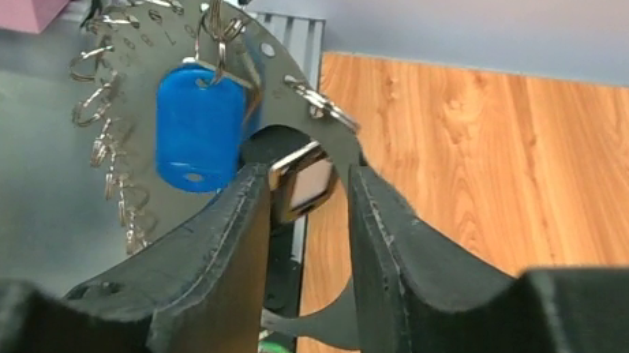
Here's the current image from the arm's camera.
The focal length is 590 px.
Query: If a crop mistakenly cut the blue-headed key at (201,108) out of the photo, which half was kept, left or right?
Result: Right
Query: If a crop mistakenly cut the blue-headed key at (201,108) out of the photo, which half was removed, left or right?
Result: Left
